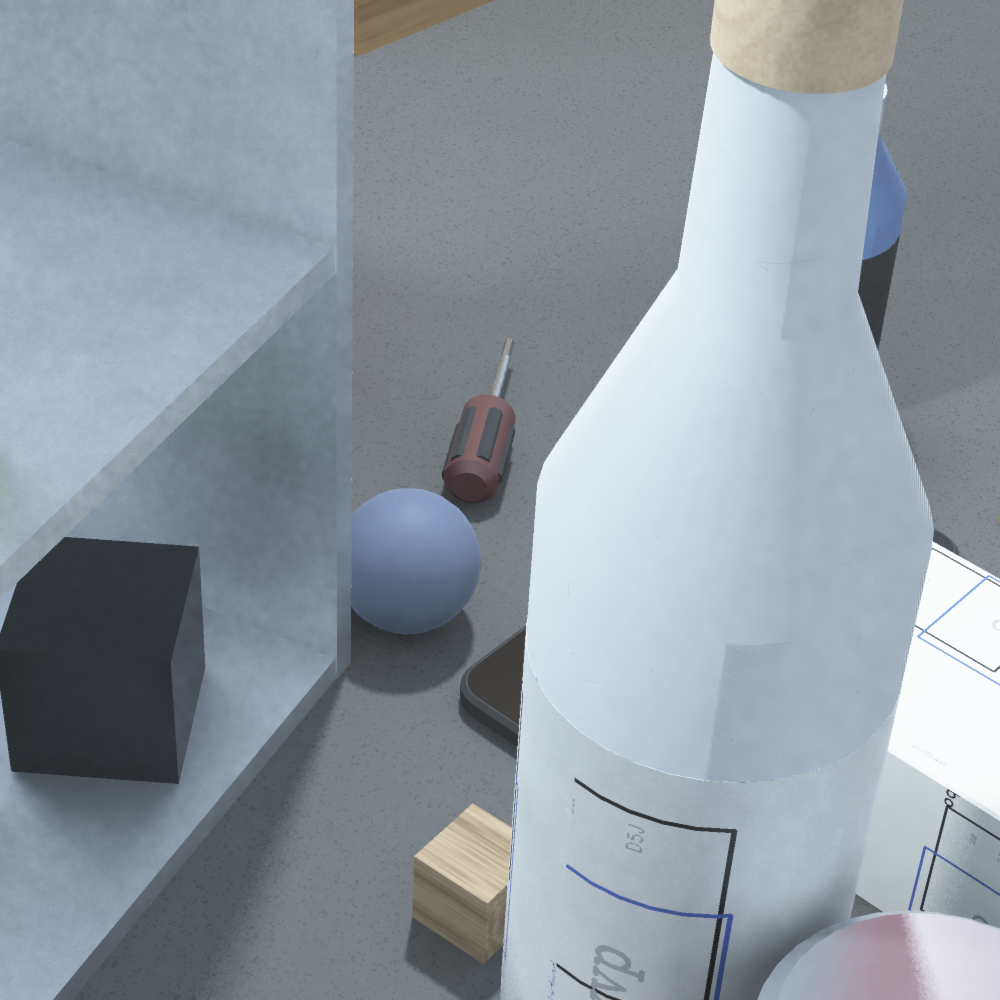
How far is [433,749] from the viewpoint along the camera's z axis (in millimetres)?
635

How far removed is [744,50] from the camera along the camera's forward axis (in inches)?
14.07

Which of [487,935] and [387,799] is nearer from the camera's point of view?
[487,935]

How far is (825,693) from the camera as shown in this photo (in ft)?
1.362

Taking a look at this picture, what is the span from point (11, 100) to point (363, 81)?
13.92 inches

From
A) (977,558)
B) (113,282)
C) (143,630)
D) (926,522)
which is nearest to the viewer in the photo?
(926,522)

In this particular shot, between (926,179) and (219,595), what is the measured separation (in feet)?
1.211

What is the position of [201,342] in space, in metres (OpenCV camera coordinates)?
(-0.070, -0.037, 0.526)

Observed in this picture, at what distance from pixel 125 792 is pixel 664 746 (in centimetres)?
22.8

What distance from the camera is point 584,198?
86.1 centimetres

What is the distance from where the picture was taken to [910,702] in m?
0.578

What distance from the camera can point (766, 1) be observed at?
1.148ft

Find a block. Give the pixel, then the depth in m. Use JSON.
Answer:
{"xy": [104, 661], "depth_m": 0.581}

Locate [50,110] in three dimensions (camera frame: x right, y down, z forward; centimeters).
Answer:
(-11.5, -10.0, 57.7)

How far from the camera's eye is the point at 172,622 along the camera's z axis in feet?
1.941

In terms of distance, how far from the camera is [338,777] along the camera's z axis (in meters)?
0.625

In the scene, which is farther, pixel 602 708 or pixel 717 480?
pixel 602 708

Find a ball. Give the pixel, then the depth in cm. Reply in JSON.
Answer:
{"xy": [412, 561], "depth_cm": 64.2}
